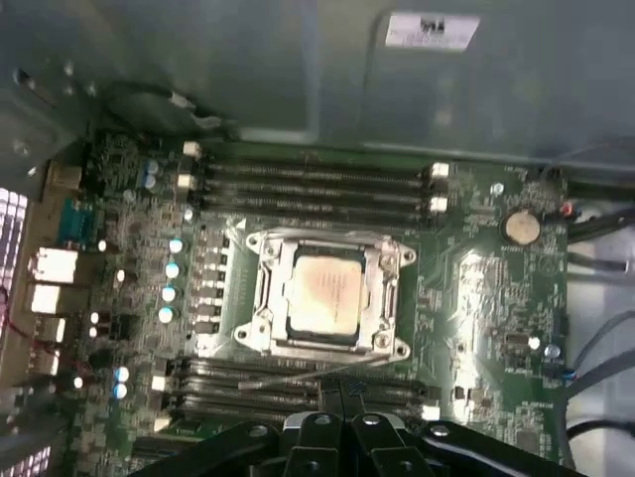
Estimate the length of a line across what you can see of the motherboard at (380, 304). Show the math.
Real span ~ 29.2 cm
Endpoints: (89, 304), (565, 304)
Span in the image = 565 - 89 = 476 px
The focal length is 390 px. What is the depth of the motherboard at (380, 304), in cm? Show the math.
Depth = focal length * real span / span in the image = 390 * 29.2 / 476 = 23.9 cm
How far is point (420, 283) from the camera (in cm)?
24.1
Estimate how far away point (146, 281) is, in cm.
24.6
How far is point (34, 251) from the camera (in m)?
0.219
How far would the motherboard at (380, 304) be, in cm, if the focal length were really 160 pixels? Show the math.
Depth = focal length * real span / span in the image = 160 * 29.2 / 476 = 9.8 cm
